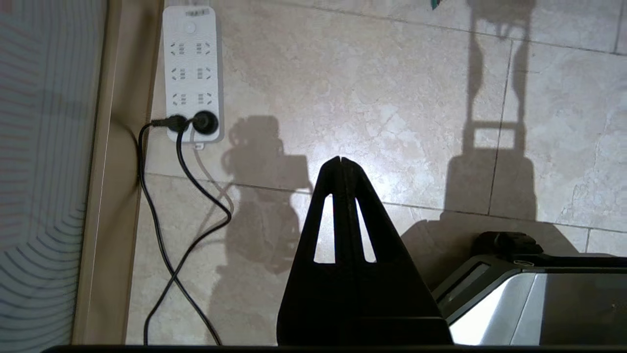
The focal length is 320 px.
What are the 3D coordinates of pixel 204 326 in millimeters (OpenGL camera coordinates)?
(-193, -263, -571)

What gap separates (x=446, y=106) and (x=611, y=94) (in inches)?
12.38

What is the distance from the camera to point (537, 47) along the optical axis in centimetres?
57.6

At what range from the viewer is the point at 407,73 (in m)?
0.569

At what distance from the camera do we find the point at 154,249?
0.562 metres

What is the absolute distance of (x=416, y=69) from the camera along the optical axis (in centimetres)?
56.9

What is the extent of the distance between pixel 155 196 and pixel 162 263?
11.9cm

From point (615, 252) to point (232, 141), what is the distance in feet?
2.435

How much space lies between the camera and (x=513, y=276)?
33.4 cm

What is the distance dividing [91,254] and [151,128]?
0.220 m

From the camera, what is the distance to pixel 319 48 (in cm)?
56.1

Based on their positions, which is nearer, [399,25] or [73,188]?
[73,188]

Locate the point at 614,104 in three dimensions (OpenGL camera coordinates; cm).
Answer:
(56.2, 13.9, -58.5)

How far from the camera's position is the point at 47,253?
15.25 inches

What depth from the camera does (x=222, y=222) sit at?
0.564m

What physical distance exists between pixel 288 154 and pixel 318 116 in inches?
3.38

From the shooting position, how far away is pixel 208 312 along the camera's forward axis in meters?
0.570

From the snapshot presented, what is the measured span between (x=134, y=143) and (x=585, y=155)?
0.805 metres

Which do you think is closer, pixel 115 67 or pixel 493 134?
pixel 115 67

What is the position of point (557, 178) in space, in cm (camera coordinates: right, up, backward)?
(45.8, 0.2, -58.6)
